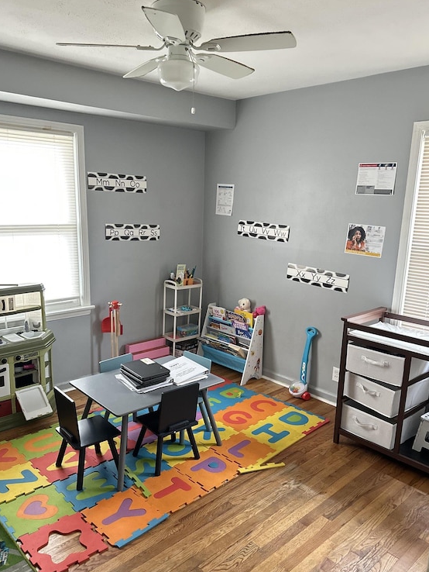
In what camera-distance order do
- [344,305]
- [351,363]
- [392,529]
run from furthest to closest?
[344,305], [351,363], [392,529]

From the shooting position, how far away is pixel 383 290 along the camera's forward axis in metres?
3.52

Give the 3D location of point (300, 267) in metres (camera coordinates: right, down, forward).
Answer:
(0.78, -0.17, 4.10)

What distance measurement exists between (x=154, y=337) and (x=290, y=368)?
146 centimetres

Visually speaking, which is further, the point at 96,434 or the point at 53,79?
the point at 53,79

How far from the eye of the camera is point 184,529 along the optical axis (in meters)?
2.40

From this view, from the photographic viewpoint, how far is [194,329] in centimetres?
479

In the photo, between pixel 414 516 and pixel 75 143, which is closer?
pixel 414 516

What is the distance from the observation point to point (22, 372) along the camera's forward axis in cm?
342

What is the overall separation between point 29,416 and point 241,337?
2.11m

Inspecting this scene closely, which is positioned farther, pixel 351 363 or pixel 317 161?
pixel 317 161

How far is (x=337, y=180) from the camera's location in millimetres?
3765

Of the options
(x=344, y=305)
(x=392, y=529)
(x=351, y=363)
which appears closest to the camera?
(x=392, y=529)

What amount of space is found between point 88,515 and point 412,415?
2.18 metres

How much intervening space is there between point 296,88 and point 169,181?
57.8 inches

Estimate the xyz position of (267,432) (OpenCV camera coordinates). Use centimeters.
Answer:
(41, 114, 345)

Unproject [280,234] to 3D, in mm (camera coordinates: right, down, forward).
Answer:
(618, -479, 4223)

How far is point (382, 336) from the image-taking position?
10.0 feet

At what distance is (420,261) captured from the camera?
3.31 metres

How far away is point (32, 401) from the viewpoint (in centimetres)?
343

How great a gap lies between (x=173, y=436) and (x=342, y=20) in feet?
9.13

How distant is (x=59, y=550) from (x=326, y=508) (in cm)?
151

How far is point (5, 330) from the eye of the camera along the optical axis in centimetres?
351
